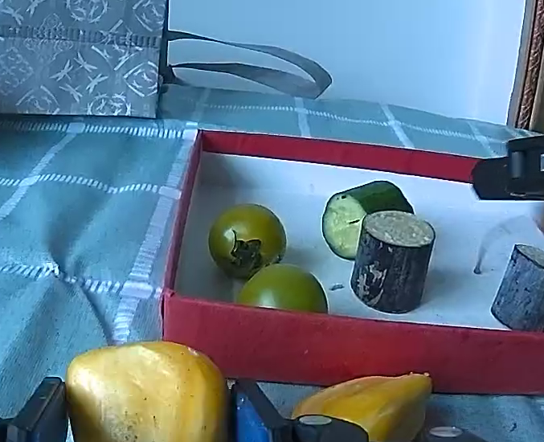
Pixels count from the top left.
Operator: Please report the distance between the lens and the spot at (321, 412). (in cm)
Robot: 17.3 cm
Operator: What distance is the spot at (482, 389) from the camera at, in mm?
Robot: 218 mm
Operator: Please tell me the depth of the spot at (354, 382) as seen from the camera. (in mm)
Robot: 189 mm
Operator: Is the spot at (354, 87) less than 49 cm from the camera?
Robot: no
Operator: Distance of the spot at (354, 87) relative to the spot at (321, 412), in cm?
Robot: 64.4 cm
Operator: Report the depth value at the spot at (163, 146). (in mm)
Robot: 419 mm
